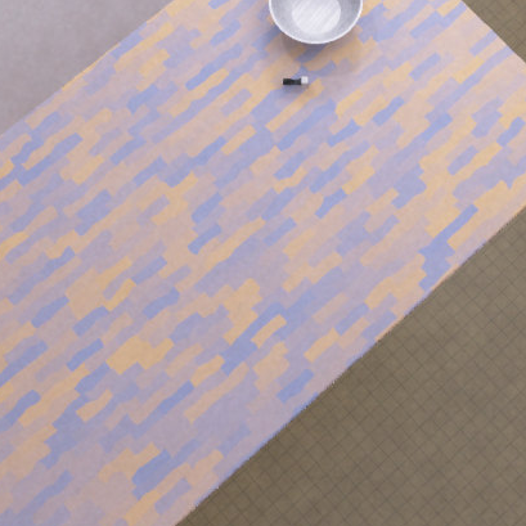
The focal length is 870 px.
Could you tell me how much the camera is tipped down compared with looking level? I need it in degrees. 79
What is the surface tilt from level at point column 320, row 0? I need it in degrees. 0
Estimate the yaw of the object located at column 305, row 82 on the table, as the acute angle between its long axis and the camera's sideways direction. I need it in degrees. 1
